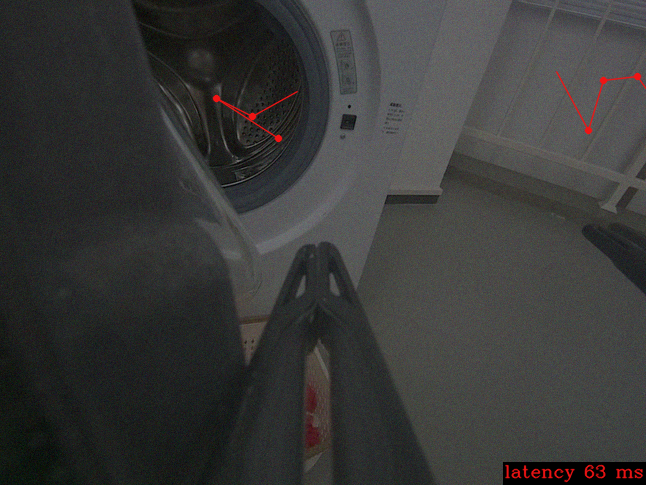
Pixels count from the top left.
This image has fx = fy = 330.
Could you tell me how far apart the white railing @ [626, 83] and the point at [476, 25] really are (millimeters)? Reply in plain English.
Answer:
My estimate is 960 millimeters.
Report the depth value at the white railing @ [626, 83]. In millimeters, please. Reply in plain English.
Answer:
I'd estimate 1426 millimeters.
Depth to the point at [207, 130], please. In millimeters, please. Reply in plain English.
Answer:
I'd estimate 812 millimeters.
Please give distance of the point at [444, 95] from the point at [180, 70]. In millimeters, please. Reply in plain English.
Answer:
Around 899 millimeters.
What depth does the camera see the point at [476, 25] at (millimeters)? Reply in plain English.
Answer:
Close to 1052 millimeters.
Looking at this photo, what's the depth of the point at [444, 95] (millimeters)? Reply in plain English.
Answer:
I'd estimate 1176 millimeters.
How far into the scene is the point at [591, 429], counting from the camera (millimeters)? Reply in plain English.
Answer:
The depth is 690 millimeters.
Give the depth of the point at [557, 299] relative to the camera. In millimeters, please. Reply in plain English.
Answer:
Its depth is about 1040 millimeters.
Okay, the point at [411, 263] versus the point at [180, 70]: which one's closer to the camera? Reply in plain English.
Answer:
Should be the point at [180, 70].
